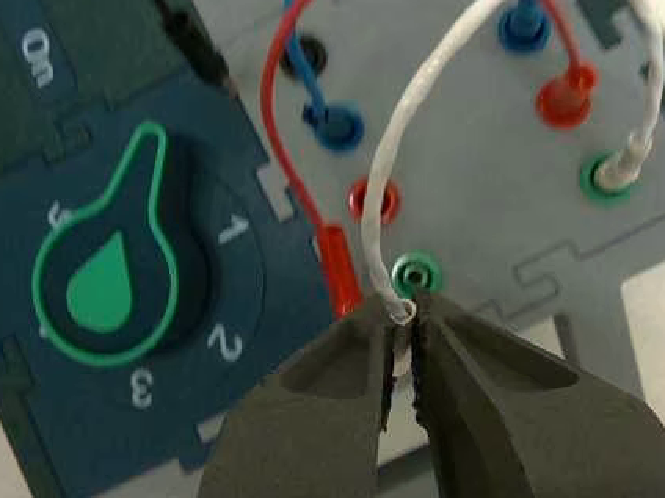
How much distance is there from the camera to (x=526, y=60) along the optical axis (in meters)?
0.175

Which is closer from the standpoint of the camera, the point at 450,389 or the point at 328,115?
the point at 450,389

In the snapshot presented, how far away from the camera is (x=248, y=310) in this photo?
19.1cm

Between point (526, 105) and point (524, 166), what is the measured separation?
1.7cm

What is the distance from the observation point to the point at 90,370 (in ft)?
0.658

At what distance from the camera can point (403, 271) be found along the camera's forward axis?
18.0cm

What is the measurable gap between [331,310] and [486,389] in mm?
99

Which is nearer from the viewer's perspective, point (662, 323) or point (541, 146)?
point (541, 146)

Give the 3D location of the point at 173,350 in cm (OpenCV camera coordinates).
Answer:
(-4.5, 2.9, 19.5)

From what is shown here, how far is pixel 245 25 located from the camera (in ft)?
0.623

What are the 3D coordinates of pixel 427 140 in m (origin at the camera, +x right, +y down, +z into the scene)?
(0.026, -0.030, 0.180)

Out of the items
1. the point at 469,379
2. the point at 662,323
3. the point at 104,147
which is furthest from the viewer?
the point at 662,323

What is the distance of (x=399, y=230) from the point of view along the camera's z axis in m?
0.182

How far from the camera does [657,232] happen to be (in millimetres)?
169

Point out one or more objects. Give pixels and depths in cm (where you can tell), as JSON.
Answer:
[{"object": "red plug", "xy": [337, 270], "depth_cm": 16.5}, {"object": "empty red socket", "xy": [391, 201]}, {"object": "green knob", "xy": [109, 277], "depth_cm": 17.6}]

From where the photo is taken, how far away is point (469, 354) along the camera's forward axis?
0.102 metres

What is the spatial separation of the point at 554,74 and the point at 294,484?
13.9 centimetres

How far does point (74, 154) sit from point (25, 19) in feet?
0.150
